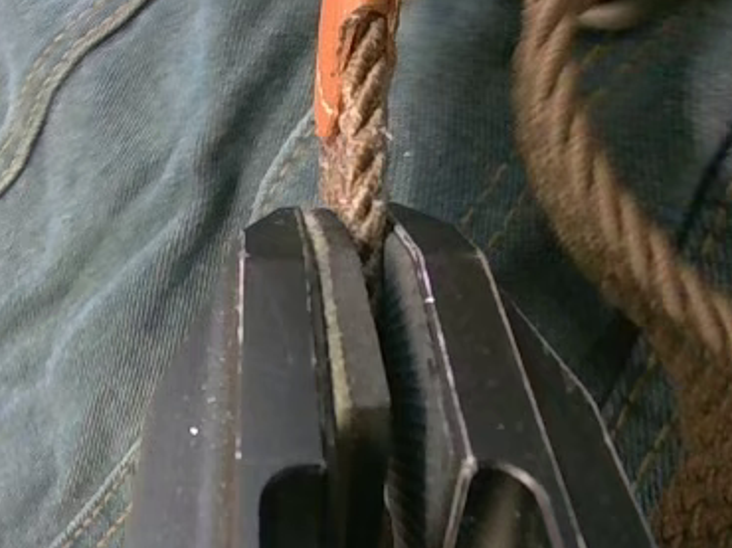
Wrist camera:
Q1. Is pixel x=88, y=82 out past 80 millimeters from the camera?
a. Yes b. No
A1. a

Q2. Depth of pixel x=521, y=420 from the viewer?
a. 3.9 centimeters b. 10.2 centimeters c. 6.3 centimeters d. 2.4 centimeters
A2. c

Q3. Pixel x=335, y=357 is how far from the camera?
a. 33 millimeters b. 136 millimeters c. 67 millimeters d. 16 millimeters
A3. c

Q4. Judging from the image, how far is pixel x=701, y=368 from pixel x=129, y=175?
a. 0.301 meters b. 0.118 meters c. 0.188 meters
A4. b

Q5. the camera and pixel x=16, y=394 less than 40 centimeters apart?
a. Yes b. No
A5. a

